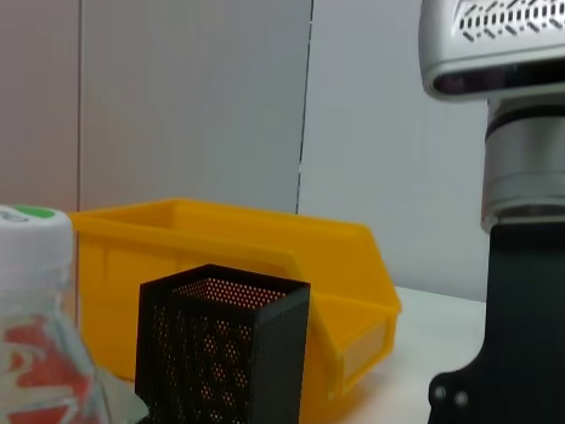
**I want to know how far pixel (186,241) is from the camera. Spell it out.**
Forty-nine centimetres

**what is distance of pixel (49,270) to the camera
Spell it out.**
Nineteen centimetres

**Find the distance between the black pen holder seen at (220,379) and the camera. Spell it out.**
Thirty-eight centimetres

